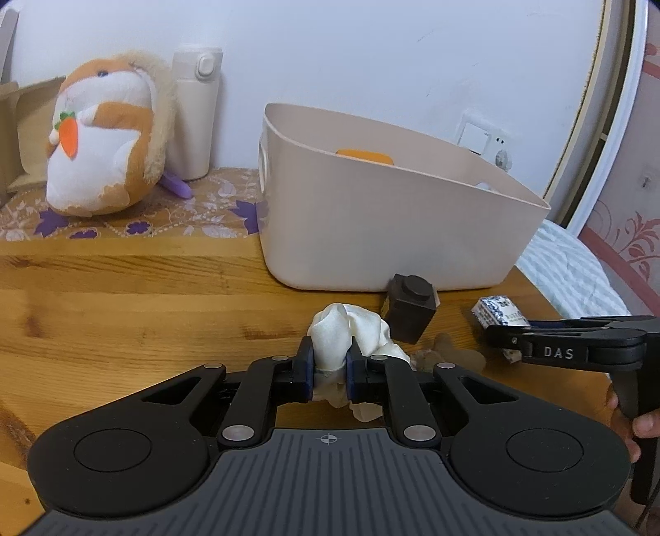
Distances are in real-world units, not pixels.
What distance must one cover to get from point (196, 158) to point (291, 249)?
0.235 metres

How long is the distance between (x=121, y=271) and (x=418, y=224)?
0.238m

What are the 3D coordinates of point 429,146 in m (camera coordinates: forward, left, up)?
(0.388, -0.141, 0.173)

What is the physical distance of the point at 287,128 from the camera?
0.326 m

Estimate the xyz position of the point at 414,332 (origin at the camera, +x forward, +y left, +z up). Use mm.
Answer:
(224, -65, -46)

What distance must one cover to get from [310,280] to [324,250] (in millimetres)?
31

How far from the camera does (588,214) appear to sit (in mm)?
560

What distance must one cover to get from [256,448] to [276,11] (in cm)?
46.1

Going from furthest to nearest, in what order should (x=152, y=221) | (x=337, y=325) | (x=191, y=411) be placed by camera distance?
1. (x=152, y=221)
2. (x=337, y=325)
3. (x=191, y=411)

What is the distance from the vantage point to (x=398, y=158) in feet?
1.285

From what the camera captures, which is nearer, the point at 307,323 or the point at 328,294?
the point at 307,323

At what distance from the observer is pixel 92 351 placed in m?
0.152

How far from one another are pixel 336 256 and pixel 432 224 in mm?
75

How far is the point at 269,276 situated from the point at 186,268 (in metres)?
0.072

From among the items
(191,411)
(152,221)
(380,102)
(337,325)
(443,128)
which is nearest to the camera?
(191,411)

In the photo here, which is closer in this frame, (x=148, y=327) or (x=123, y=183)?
(x=148, y=327)

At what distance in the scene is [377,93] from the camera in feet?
1.378

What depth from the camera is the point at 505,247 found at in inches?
10.48

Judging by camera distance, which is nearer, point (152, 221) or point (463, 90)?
point (152, 221)

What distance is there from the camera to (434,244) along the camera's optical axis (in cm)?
23.3

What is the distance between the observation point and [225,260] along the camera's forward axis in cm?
25.9

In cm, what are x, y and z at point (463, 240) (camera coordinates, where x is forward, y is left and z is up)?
(23.8, -11.2, 2.5)

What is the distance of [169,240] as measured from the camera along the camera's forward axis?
10.26 inches
